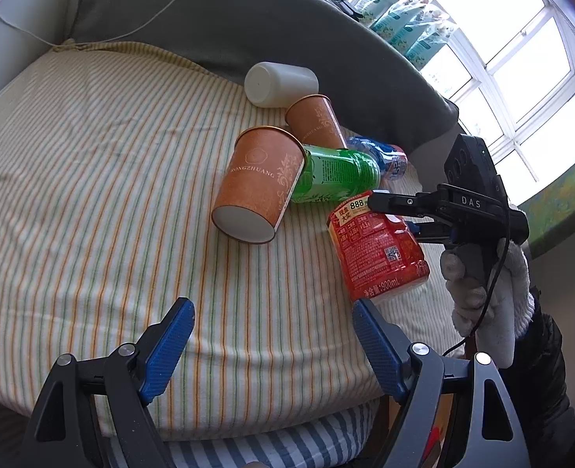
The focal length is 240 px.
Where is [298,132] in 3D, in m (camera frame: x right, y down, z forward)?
(0.016, -0.136, 0.302)

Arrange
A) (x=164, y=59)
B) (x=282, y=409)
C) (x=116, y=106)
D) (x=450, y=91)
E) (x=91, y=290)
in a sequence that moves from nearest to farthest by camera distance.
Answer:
(x=91, y=290), (x=282, y=409), (x=116, y=106), (x=164, y=59), (x=450, y=91)

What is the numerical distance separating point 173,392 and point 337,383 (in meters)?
0.138

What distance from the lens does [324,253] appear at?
0.251m

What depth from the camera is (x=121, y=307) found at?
130 mm

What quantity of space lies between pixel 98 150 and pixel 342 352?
0.304 m

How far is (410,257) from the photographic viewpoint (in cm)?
18.2

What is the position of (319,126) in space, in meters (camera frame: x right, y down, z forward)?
(0.041, -0.135, 0.281)

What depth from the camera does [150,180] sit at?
0.186m

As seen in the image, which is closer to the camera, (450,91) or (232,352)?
(232,352)

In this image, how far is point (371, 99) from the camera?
16.53 inches

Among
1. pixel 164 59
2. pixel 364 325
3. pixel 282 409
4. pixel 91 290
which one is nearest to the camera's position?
pixel 364 325

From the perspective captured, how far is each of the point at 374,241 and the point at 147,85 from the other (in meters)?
0.330

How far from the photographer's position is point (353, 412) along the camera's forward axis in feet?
0.742

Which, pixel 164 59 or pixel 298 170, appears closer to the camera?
pixel 298 170

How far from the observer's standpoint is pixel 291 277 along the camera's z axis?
21.5 centimetres

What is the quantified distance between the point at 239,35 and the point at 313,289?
1.310 ft

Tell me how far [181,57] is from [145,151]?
0.776 ft

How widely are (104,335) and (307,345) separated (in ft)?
0.526

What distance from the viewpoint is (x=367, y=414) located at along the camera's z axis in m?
0.232

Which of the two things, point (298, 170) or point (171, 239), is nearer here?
point (171, 239)

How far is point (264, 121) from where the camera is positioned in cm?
31.2

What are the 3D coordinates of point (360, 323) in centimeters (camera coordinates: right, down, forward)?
(3.5, 4.2, 10.4)
